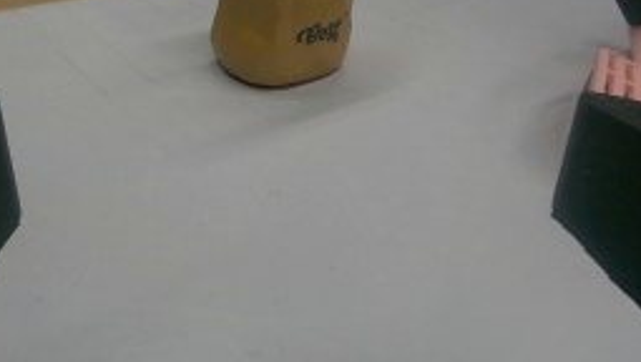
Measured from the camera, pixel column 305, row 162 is 10.3 in away.
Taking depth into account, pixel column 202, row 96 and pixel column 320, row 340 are 6.6 in apart.
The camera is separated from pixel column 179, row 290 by 7.4 in.
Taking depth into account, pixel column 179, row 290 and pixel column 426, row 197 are 4.6 in apart.
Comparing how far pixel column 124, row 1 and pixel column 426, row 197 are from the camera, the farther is pixel column 124, row 1.
